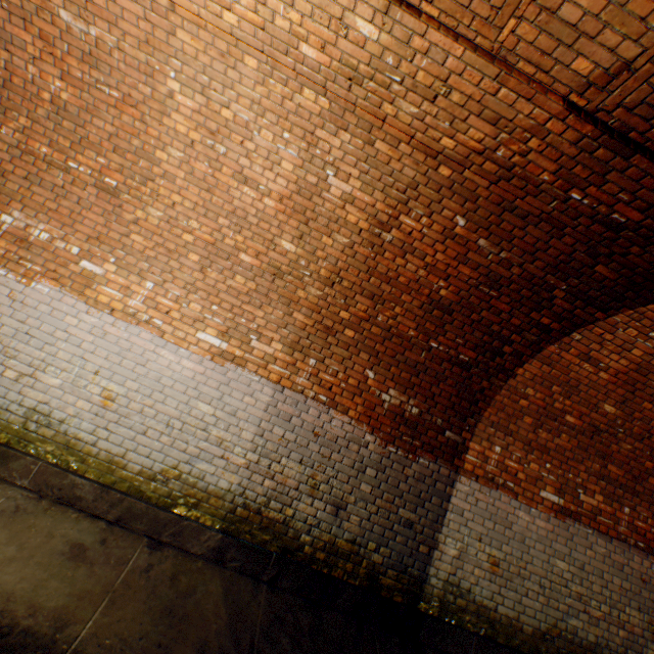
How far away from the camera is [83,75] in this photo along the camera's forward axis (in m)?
3.60

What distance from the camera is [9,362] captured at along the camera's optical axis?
3.46 meters

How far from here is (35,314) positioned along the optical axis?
3.62 meters

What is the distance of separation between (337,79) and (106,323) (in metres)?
3.52

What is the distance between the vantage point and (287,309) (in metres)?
4.21

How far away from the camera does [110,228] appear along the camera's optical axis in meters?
3.97

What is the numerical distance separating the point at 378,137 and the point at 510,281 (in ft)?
7.61

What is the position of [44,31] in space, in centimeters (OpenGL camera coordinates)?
(-297, 311, -344)

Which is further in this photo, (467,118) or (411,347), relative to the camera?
(411,347)

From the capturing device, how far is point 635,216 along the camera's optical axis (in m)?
2.97

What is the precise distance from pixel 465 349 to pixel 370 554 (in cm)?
277

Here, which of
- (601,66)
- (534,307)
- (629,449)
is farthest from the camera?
(629,449)

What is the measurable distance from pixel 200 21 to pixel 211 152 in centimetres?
113

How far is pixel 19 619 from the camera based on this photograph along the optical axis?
6.97ft

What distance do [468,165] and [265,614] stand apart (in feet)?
15.3

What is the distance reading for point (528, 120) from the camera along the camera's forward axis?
2.63 meters

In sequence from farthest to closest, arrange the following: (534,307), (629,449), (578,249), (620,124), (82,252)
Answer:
(629,449)
(534,307)
(82,252)
(578,249)
(620,124)

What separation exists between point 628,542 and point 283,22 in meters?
7.43

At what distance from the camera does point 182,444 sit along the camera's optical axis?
11.9ft

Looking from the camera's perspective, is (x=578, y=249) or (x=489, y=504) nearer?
(x=578, y=249)

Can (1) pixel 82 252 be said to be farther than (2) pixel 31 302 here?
Yes

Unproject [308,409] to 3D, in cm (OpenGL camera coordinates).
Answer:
(-23, -102, -404)

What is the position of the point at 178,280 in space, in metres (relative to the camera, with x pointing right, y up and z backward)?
(-1.83, 0.57, -4.04)
